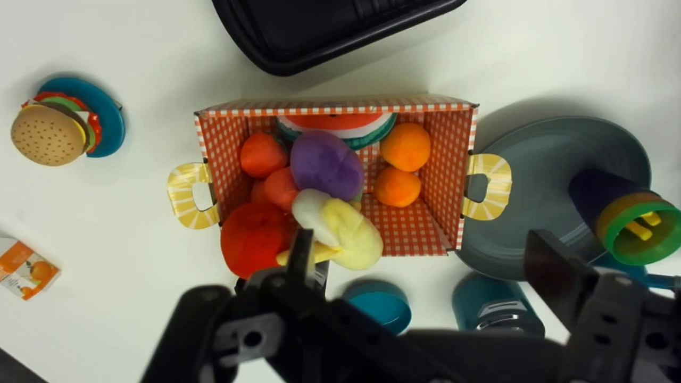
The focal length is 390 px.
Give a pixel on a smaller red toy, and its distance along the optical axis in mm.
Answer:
(262, 155), 422 mm

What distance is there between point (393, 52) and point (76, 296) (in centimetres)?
59.9

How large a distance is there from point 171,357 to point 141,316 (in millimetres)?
649

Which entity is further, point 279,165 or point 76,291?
point 76,291

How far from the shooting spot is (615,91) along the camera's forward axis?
452 millimetres

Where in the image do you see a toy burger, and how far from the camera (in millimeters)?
(51, 133), 402 millimeters

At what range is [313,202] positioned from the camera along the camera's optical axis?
1.165 ft

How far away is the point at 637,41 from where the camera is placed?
423mm

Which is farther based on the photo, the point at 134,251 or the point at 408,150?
the point at 134,251

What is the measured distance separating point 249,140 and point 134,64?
0.499 ft

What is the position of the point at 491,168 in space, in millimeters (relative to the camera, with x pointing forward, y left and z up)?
(380, -146, 23)

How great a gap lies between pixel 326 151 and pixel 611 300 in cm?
29.2

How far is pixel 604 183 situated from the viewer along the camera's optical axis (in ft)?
1.489

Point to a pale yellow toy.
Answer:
(354, 237)

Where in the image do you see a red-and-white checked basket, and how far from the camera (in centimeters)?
(449, 153), 41.6 centimeters

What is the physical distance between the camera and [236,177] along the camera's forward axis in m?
0.439

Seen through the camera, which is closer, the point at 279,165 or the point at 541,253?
the point at 541,253

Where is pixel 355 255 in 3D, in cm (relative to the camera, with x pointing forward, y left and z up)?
(38.5, -1.3, -6.2)

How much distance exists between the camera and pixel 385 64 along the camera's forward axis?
0.431m

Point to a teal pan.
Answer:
(380, 306)

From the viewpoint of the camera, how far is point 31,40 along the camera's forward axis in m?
0.417

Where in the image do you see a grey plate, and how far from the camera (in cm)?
[521, 175], 50.0 cm

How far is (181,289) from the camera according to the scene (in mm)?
609
